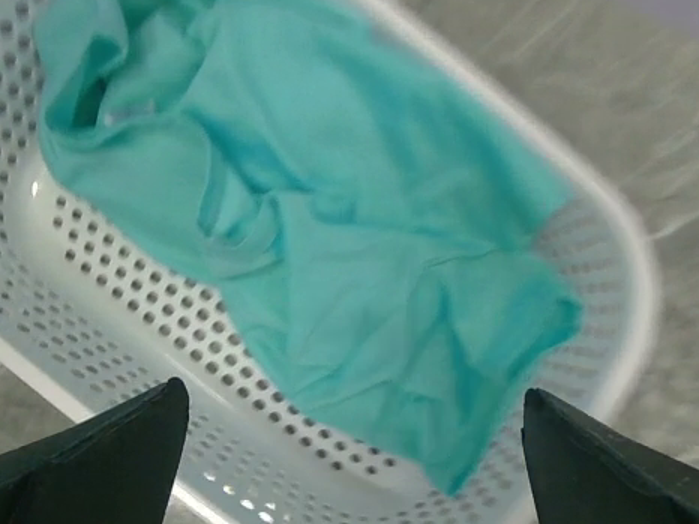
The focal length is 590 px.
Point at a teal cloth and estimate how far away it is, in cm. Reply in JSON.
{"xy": [263, 141], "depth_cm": 29.5}
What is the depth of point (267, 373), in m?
0.345
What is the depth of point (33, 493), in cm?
8.5
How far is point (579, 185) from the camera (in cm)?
28.0
